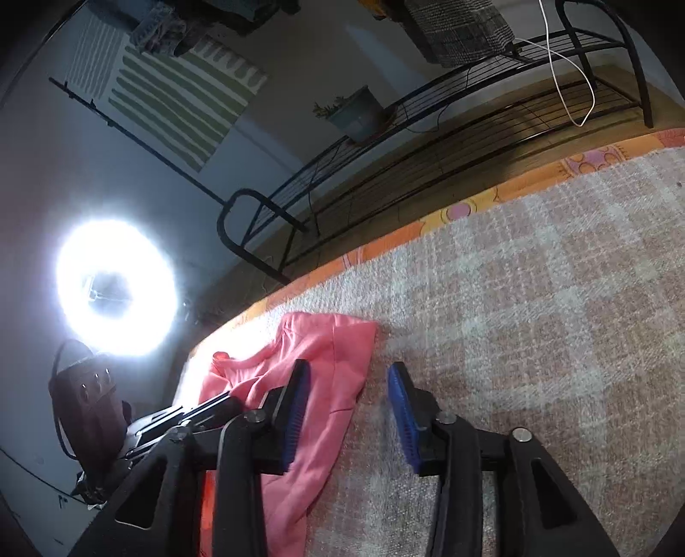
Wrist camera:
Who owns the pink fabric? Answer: I can't tell from the photo who owns the pink fabric.
In this picture, how far from the camera is point (412, 335) in cm? No need to be exact. Format: JSON Answer: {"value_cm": 13}
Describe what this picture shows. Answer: A black gripper with blue pads reaches over a checked beige cloth with a pink fabric on it, with a bright ring light, a black metal rack and a potted plant in the background.
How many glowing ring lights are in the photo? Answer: There is one glowing ring light.
Verify: the checked beige blanket at (535, 321) has smaller depth from the camera than point (534, 148). Format: JSON Answer: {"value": true}
how far apart the checked beige blanket at (535, 321) and point (528, 426)
I need it in cm. No need to be exact. Format: JSON Answer: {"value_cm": 4}
